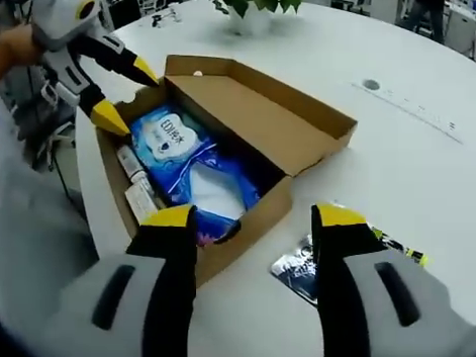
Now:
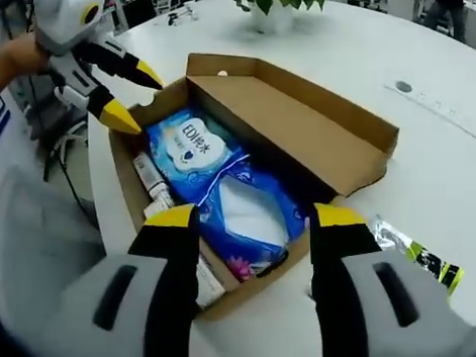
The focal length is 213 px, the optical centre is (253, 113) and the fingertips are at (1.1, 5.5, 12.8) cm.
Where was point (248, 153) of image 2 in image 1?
[215, 142]
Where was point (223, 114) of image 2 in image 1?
[197, 110]
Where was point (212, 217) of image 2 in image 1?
[183, 198]
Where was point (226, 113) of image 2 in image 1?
[199, 109]
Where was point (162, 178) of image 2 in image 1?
[142, 167]
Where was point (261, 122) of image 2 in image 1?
[229, 117]
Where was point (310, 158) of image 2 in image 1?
[268, 146]
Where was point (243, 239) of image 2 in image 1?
[208, 215]
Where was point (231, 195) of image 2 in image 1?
[200, 179]
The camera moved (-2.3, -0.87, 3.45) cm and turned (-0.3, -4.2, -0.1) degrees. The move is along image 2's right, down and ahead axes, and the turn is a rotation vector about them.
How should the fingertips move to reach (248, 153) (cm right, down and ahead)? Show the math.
Same point in image 1: (215, 142)
Lens distortion: small
Without the rotation = (215, 142) rotated by (0.3, 4.2, 0.1) degrees = (231, 141)
Parallax in x = 231 - 248 = -17 px
Pixels from centre = 231 - 253 = -22 px
Depth = (focal length · move right - pixels from centre · move ahead) / parallax = (213 · (-2.3) - (-22) · 3.45) / (-17) = (-489.9 - (-75.9)) / (-17) = -414 / (-17) = 24.4 cm
Right of the camera = (x - centre x) · depth / focal length = (248 - 253) · 24.4 / 213 = -0.6 cm
Down from the camera = (y - centre y) · depth / focal length = (153 - 113) · 24.4 / 213 = 4.6 cm
Offset = (right, down, depth) - fingertips = (-0.6, 4.6, 24.4) - (1.1, 5.5, 12.8) = (-1.7, -0.9, 11.6) cm
Is that point where the fingertips would close? no
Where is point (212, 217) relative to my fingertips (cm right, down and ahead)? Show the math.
Same point in image 1: (183, 198)
Lens distortion: too large to triangulate
Estimated depth ≈ 18.3 cm
Right of the camera ≈ -3.9 cm
Down from the camera ≈ 9.9 cm
Offset = (right, down, depth) - fingertips = (-3.9, 9.9, 18.3) - (1.1, 5.5, 12.8) = (-5.0, 4.4, 5.5) cm
Is that point where the fingertips would close? no
